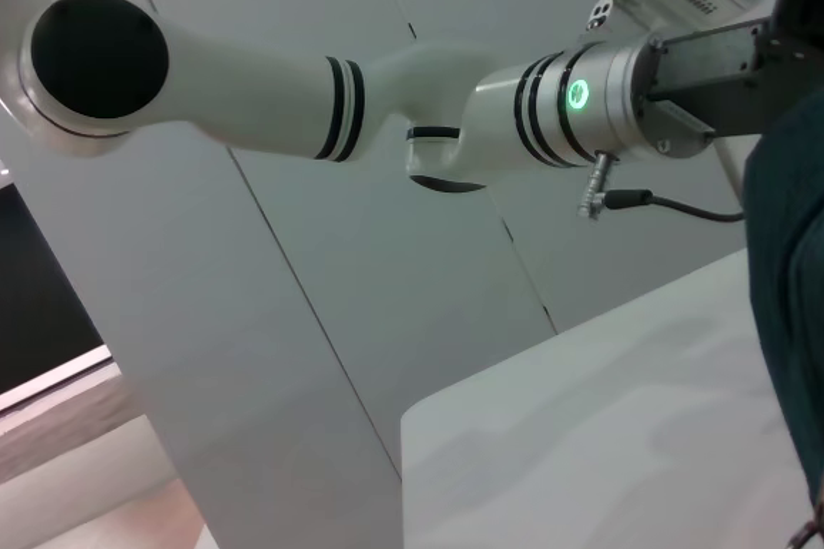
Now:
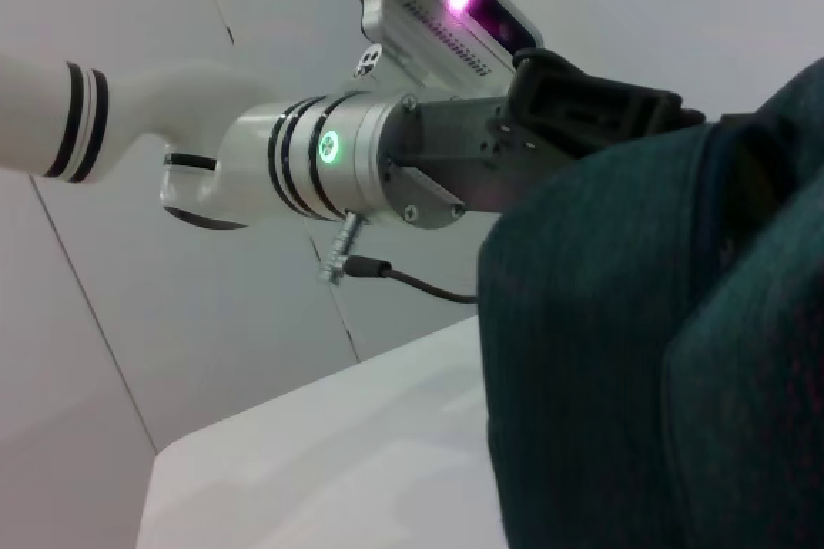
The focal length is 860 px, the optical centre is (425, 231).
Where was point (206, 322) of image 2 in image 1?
[409, 303]
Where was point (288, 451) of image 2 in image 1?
[526, 404]
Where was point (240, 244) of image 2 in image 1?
[435, 227]
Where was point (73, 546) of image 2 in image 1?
[308, 515]
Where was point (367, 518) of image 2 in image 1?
[620, 456]
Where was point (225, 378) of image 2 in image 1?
[432, 355]
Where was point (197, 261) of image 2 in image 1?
[397, 246]
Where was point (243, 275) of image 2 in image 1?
[440, 257]
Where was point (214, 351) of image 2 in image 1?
[419, 330]
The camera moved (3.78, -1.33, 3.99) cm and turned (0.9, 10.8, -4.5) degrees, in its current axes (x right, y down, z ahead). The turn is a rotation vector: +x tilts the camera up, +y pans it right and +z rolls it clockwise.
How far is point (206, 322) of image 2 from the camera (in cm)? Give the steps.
Match in image 1: (409, 303)
Lens distortion: small
Corrected for the turn = (409, 303) rotated by (-0.9, -10.8, 4.5) degrees = (238, 310)
Shift in x = 238 - 206 = 32 px
Pixels from centre = 238 - 425 = -187 px
Depth = (focal length · move right - pixels from centre · move ahead) / shift = (860 · 3.78 - (-187) · 3.99) / 32 = (3250.8 - (-746.13)) / 32 = 3996.93 / 32 = 124.9 cm
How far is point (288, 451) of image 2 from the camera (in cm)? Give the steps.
Match in image 1: (526, 404)
Lens distortion: small
Corrected for the turn = (526, 404) rotated by (-0.9, -10.8, 4.5) degrees = (349, 419)
Shift in x = 349 - 288 = 61 px
Pixels from centre = 349 - 425 = -76 px
Depth = (focal length · move right - pixels from centre · move ahead) / shift = (860 · 3.78 - (-76) · 3.99) / 61 = (3250.8 - (-303.24)) / 61 = 3554.04 / 61 = 58.3 cm
